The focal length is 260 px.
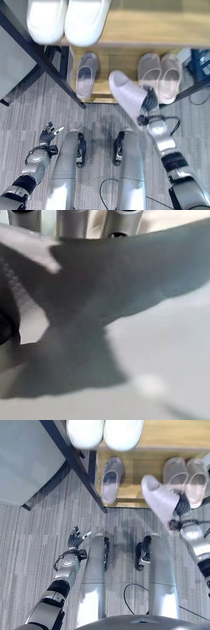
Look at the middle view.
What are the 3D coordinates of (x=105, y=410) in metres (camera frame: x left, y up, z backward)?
(0.001, -0.035, -0.102)

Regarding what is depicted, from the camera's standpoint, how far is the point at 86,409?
0.102 metres

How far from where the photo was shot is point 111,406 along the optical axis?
0.103 m

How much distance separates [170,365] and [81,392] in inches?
1.44

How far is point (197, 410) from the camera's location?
101 mm

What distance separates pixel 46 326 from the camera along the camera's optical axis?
120 millimetres

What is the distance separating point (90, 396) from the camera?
10.6cm

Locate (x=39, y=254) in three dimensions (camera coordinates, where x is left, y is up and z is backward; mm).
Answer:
(28, 26, -109)

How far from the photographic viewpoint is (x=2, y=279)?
4.22 inches

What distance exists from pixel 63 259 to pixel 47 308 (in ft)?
0.077

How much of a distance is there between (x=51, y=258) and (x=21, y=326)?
0.035 meters

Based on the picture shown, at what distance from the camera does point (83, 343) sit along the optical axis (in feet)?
0.388

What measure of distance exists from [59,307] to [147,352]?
0.042 meters

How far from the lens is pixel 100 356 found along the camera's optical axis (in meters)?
0.116

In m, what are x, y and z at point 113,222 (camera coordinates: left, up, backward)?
(-0.004, 0.045, -0.129)

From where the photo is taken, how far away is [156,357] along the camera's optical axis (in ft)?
0.379
